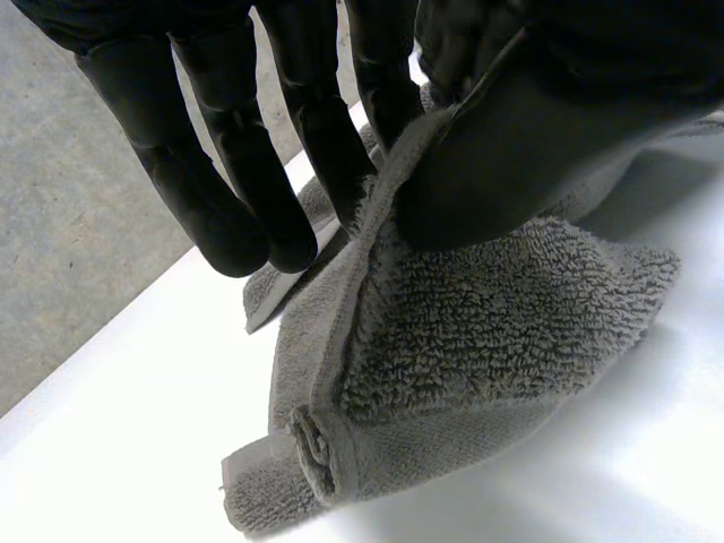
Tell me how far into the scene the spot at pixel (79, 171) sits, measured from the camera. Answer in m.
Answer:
About 0.650 m
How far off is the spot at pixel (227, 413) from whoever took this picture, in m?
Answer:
About 0.441 m
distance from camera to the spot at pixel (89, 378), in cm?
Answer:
About 59.2 cm
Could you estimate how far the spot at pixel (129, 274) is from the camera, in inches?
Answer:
About 27.9 in
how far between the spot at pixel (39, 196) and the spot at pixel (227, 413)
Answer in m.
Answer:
About 0.453 m
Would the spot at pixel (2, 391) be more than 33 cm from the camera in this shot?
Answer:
Yes
